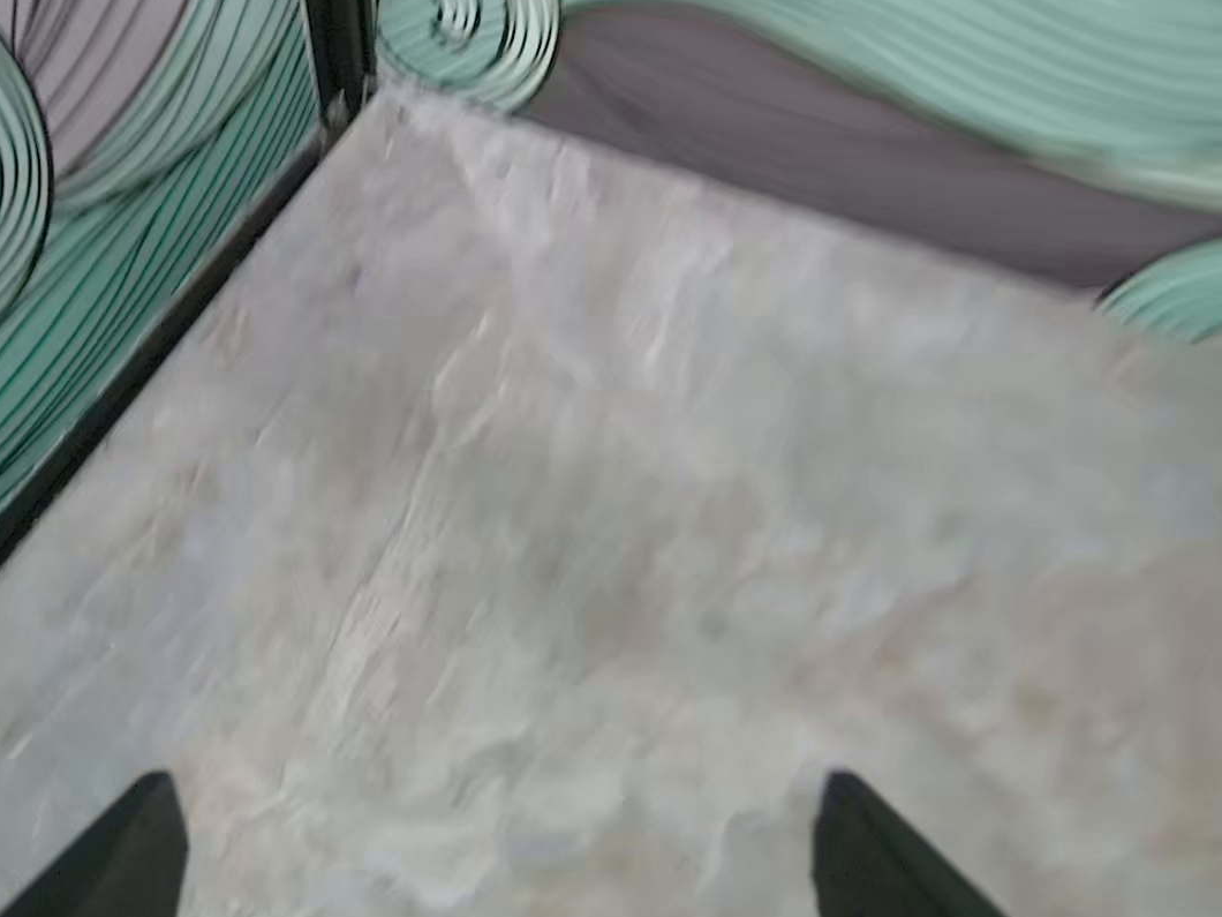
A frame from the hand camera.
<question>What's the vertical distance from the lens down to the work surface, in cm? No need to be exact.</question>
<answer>28</answer>
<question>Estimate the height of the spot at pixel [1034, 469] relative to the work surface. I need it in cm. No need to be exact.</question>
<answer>0</answer>
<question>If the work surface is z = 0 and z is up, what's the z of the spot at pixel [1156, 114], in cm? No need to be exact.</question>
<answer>8</answer>
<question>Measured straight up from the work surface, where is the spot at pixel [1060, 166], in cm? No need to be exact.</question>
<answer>5</answer>
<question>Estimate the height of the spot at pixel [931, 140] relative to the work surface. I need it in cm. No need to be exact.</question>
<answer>4</answer>
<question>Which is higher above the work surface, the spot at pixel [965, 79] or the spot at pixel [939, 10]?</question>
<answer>spot at pixel [939, 10]</answer>
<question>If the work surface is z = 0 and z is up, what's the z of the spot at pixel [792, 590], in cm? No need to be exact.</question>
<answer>0</answer>
